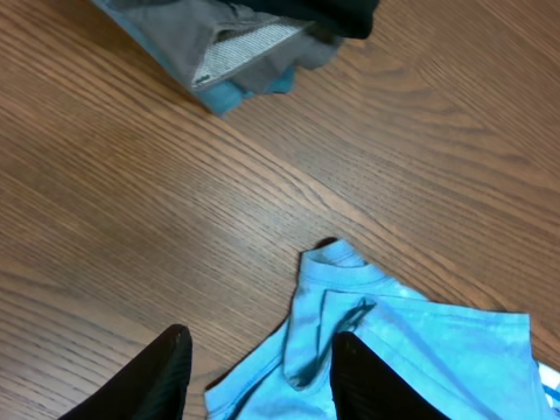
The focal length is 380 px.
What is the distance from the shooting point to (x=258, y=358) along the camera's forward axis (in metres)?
0.293

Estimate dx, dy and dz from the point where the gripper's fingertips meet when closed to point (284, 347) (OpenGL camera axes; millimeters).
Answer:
(8, -74, -203)

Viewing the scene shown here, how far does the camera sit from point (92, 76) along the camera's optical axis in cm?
26.5

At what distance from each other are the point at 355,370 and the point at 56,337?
0.262 metres

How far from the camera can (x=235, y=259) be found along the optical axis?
0.950 feet

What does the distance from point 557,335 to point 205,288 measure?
32.8 cm

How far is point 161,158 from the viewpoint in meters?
0.276

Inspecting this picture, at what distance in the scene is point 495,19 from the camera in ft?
1.117

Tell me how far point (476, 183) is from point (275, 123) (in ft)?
0.609

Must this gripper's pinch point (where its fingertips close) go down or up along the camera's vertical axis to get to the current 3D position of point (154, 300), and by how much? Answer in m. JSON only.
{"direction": "down", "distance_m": 0.033}

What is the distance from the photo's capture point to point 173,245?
0.916ft

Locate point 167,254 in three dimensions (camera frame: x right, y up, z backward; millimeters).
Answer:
(-84, -33, -278)

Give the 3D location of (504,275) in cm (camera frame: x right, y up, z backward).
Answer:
(20.1, -5.9, -34.6)

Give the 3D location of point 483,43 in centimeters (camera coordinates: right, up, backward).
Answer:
(17.9, 14.6, -33.8)

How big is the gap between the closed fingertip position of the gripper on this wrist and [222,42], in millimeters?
163

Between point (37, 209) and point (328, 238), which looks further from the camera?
point (328, 238)

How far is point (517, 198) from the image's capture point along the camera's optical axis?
34.8cm

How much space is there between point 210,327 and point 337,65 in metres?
0.229

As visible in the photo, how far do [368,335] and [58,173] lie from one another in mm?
259

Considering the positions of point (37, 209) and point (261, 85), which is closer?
point (261, 85)

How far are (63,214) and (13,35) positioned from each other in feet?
0.420

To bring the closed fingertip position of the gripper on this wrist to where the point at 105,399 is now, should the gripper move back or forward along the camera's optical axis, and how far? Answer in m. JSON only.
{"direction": "back", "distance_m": 0.037}

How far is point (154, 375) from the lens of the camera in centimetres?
6.7

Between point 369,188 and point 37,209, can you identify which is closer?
point 37,209

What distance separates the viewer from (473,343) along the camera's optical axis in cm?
33.4
